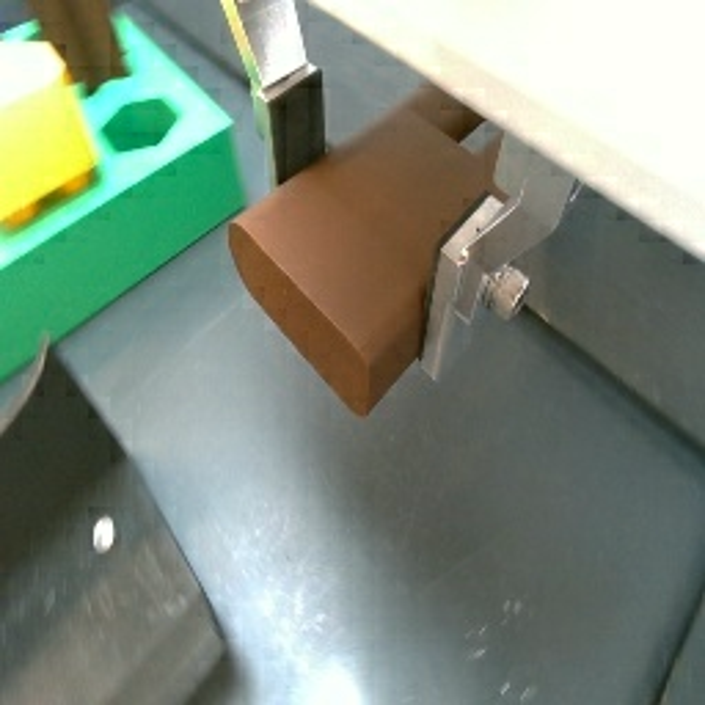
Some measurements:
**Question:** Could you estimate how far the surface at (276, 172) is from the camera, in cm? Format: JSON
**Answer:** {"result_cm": 15.0}

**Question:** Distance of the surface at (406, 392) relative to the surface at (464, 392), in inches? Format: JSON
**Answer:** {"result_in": 1.2}

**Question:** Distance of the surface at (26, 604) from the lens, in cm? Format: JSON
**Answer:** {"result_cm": 18.5}

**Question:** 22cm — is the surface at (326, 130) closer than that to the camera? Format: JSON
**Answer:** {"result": false}

